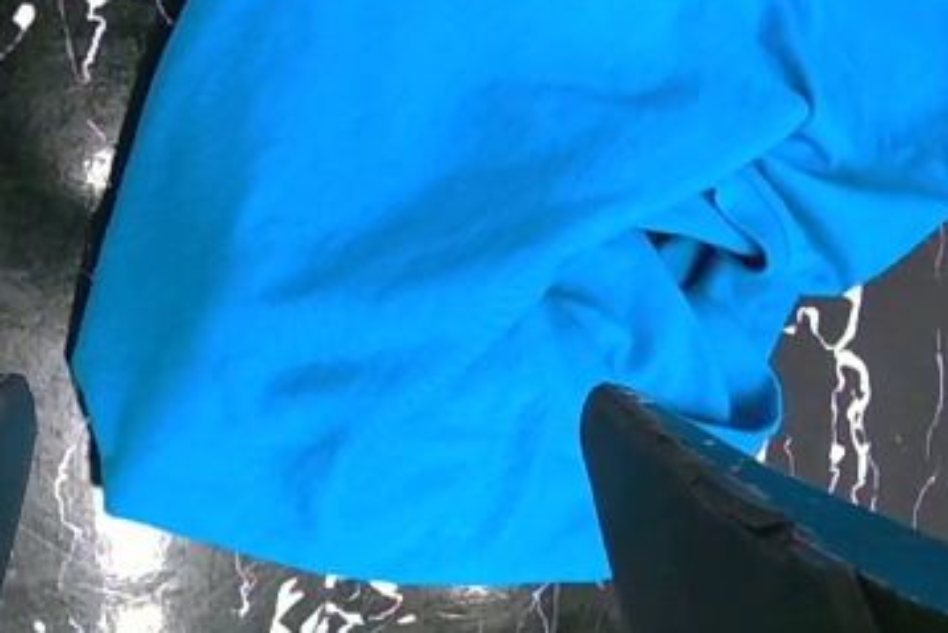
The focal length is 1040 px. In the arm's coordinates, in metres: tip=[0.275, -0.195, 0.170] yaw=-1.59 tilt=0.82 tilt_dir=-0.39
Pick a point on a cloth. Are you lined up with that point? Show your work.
Cloth: at (597, 27)
Spot straight below the gripper: (126, 286)
Error right in the picture: about 0.137 m
Error up in the picture: about 0.074 m
Picture right, in the arm's axes = (cos(yaw), sin(yaw)) = (cos(-1.59), sin(-1.59)) = (-0.019, -1.000)
Picture up, in the arm's axes = (-sin(yaw), cos(yaw)) = (1.000, -0.019)
Move = error right * picture right + error up * picture up = 0.137 * (-0.019, -1.000) + 0.074 * (1.000, -0.019) = (0.071, -0.138) m
Goal = tip + move = (0.275, -0.195) + (0.071, -0.138) = (0.346, -0.333) m
Length of the move = sqrt(0.071^2 + (-0.138)^2) = 0.155 m
Lined up (within 0.02 m)? 0.155 >= 0.02, so no
